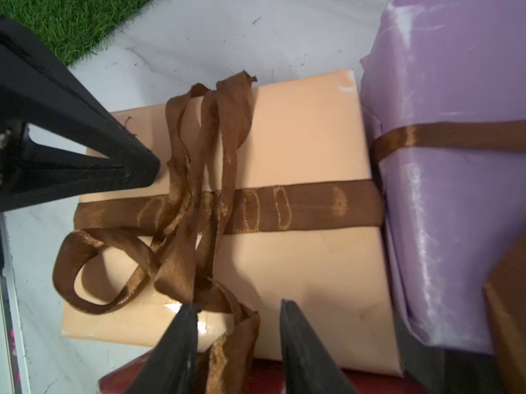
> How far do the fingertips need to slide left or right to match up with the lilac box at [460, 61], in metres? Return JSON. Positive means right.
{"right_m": 0.090}
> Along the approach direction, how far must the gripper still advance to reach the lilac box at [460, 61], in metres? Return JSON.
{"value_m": 0.045}
